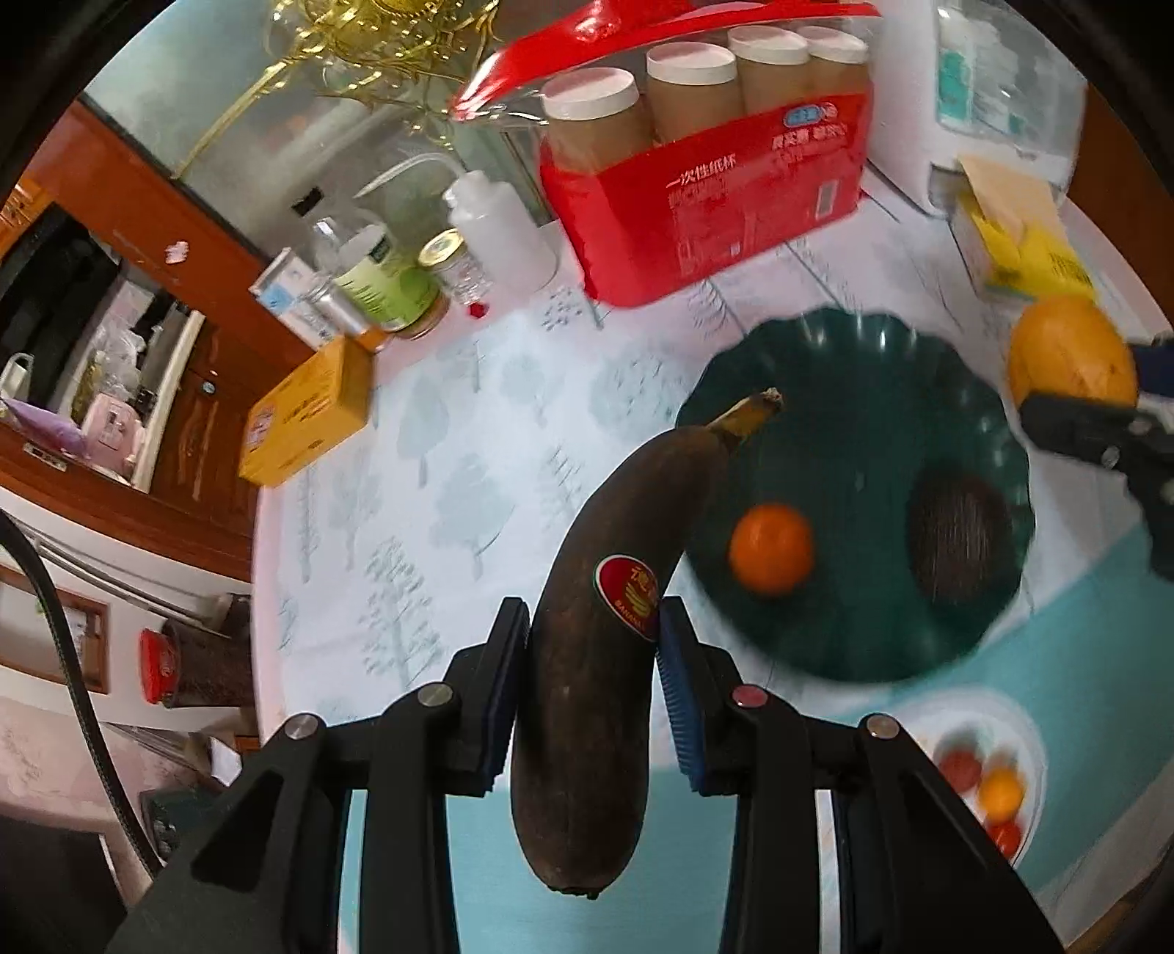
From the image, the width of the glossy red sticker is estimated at 2.0 cm.
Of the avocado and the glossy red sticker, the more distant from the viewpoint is the avocado.
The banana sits 10.1 cm from the camera.
